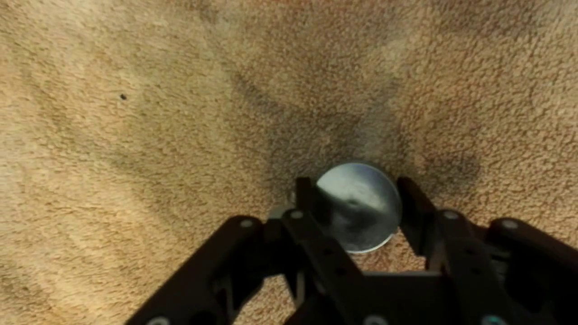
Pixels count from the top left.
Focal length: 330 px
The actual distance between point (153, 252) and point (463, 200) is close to 0.16m.
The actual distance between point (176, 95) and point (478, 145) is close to 0.15m.
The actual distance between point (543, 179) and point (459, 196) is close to 0.04m.
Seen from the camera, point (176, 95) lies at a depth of 0.17m.
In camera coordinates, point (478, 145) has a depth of 0.17m.
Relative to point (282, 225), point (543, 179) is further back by 0.04m.
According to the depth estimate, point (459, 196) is 0.17m from the camera.
